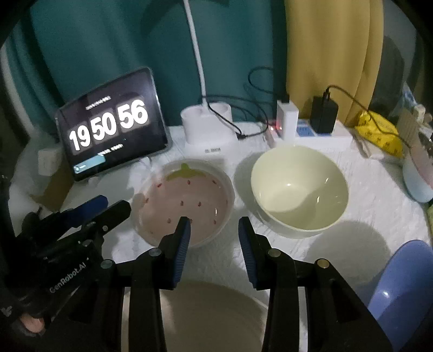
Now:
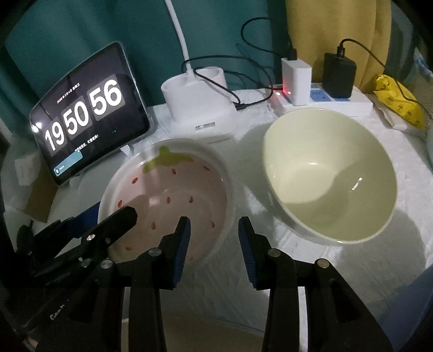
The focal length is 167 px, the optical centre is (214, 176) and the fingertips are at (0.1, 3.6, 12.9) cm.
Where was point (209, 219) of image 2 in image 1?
[212, 218]
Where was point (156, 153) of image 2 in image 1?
[177, 168]
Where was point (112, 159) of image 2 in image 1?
[132, 167]
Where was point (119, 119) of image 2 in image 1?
[143, 135]
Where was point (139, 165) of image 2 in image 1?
[163, 174]
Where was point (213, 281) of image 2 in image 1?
[212, 264]
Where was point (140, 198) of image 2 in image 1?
[161, 199]
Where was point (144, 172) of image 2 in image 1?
[167, 180]
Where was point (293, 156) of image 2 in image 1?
[276, 178]
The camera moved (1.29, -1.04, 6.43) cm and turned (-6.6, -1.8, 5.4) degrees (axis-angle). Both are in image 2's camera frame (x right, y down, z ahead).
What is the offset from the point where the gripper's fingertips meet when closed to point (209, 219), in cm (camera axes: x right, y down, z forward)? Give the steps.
Same point in image 1: (212, 218)
Lens distortion: small
With the camera's turn undone = (212, 218) rotated by (6.6, 1.8, -5.4) degrees = (220, 198)
Shift in y = 198 − 219 = -21 px
Pixels from centre = 198 − 176 = 22 px
Depth = (focal length × move down − pixels from centre × move ahead) / shift = (167 × (-1.04) − 22 × 6.43) / (-21) = (-173.68 − 141.46) / (-21) = -315.14 / (-21) = 15.0 cm
Right of the camera = (x − centre x) × depth / focal length = (209 − 214) × 15.0 / 167 = -0.4 cm
Down from the camera = (y − centre y) × depth / focal length = (219 − 176) × 15.0 / 167 = 3.9 cm
From the fingertips = (right, down, depth) − fingertips = (-0.4, 3.9, 15.0) − (0.1, 3.6, 12.9) = (-0.5, 0.3, 2.1) cm
Between the fingers? no
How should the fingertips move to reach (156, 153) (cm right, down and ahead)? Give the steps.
Same point in image 1: (177, 168)
Lens distortion: too large to triangulate
Estimated depth ≈ 15.3 cm
Right of the camera ≈ -5.6 cm
Down from the camera ≈ -2.2 cm
From the fingertips = (right, down, depth) − fingertips = (-5.6, -2.2, 15.3) − (0.1, 3.6, 12.9) = (-5.7, -5.8, 2.4) cm
Between the fingers? no
